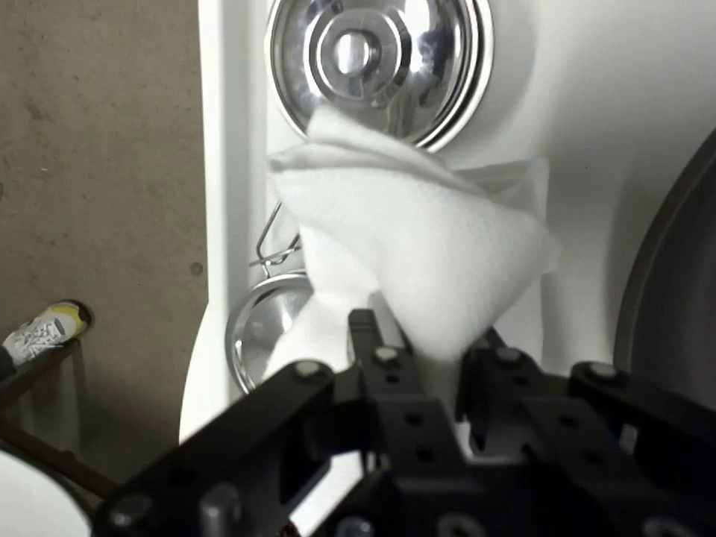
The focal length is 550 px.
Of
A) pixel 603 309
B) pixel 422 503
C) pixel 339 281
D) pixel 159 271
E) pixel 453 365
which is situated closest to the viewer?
pixel 422 503

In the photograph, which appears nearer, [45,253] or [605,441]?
[605,441]

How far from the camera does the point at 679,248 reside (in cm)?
23.7

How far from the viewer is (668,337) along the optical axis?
252 mm

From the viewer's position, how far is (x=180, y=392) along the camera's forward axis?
4.773 feet

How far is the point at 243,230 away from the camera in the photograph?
31.4cm

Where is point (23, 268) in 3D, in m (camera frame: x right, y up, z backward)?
(-0.973, 0.001, -1.511)

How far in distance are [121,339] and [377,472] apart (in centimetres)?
153.2

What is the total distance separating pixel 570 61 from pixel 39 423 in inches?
77.07

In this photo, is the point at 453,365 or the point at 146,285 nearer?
the point at 453,365

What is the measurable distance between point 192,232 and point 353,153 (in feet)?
3.876

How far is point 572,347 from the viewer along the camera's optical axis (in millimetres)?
292

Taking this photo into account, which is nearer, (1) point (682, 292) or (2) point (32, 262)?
(1) point (682, 292)

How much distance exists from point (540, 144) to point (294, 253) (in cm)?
14.1

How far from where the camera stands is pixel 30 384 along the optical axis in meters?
1.439

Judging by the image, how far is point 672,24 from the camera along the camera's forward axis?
0.232m

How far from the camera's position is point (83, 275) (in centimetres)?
144.4

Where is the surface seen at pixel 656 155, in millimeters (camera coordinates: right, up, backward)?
(128, 49, -250)

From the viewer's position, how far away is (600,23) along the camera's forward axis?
0.238m

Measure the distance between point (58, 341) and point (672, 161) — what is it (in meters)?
1.552

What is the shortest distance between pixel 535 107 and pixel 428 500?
0.721ft

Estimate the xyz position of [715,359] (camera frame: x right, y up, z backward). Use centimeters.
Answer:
(16.1, -4.1, -26.4)

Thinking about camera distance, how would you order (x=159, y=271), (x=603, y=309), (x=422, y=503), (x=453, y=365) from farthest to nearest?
1. (x=159, y=271)
2. (x=603, y=309)
3. (x=453, y=365)
4. (x=422, y=503)
